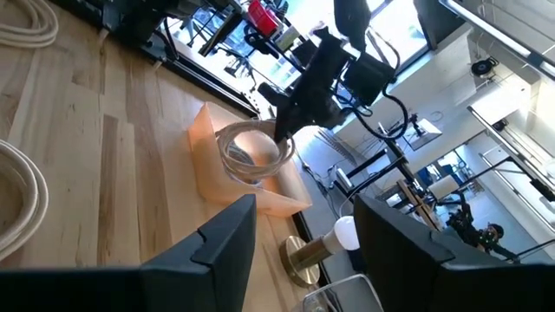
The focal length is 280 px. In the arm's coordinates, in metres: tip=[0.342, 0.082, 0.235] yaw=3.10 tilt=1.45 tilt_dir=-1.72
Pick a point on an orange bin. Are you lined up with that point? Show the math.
Orange bin: at (222, 190)
Spot straight below the gripper: below the image
Offset right in the image: about 0.063 m
Offset up in the image: about 0.296 m
Image right, in the arm's axes = (cos(yaw), sin(yaw)) = (cos(3.10), sin(3.10)) = (-0.999, 0.042)
Image up, in the arm's axes = (-sin(yaw), cos(yaw)) = (-0.042, -0.999)
Move = offset right * image right + offset up * image up = 0.063 * (-0.999, 0.042) + 0.296 * (-0.042, -0.999) = (-0.075, -0.293) m
New position = tip + move = (0.342, 0.082) + (-0.075, -0.293) = (0.267, -0.211) m
Distance to move = sqrt((-0.075)^2 + (-0.293)^2) = 0.302 m
Lined up (within 0.02 m)? 0.302 >= 0.02, so no
